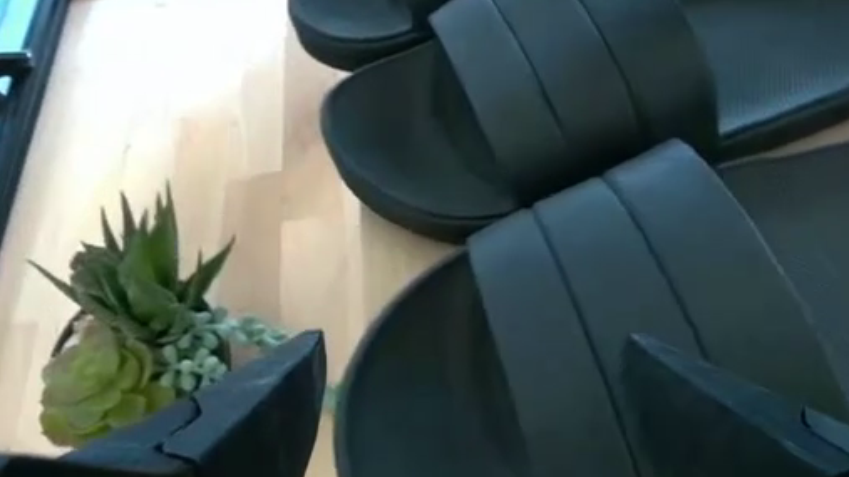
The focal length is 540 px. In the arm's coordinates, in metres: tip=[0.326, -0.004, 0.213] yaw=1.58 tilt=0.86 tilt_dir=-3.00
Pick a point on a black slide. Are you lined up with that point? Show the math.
Black slide: at (838, 265)
Going straight down, the gripper lands at: (483, 424)
Gap right in the image ≈ 0.107 m
Gap up in the image ≈ 0.038 m
Image right, in the arm's axes = (cos(yaw), sin(yaw)) = (cos(1.58), sin(1.58)) = (-0.009, 1.000)
Image up, in the arm's axes = (-sin(yaw), cos(yaw)) = (-1.000, -0.009)
Move = gap right * image right + gap up * image up = 0.107 * (-0.009, 1.000) + 0.038 * (-1.000, -0.009) = (-0.039, 0.107) m
New position = tip + move = (0.326, -0.004) + (-0.039, 0.107) = (0.287, 0.103) m
Distance to move = sqrt((-0.039)^2 + 0.107^2) = 0.114 m
Lined up (within 0.02 m)? 0.114 >= 0.02, so no
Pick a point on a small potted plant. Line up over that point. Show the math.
Small potted plant: at (149, 343)
Going straight down, the gripper lands at: (483, 424)
Gap right in the image ≈ -0.181 m
Gap up in the image ≈ 0.069 m
Image right, in the arm's axes = (cos(yaw), sin(yaw)) = (cos(1.58), sin(1.58)) = (-0.009, 1.000)
Image up, in the arm's axes = (-sin(yaw), cos(yaw)) = (-1.000, -0.009)
Move = gap right * image right + gap up * image up = -0.181 * (-0.009, 1.000) + 0.069 * (-1.000, -0.009) = (-0.067, -0.182) m
New position = tip + move = (0.326, -0.004) + (-0.067, -0.182) = (0.259, -0.186) m
Distance to move = sqrt((-0.067)^2 + (-0.182)^2) = 0.194 m
Already lined up (within 0.02 m)? 0.194 >= 0.02, so no
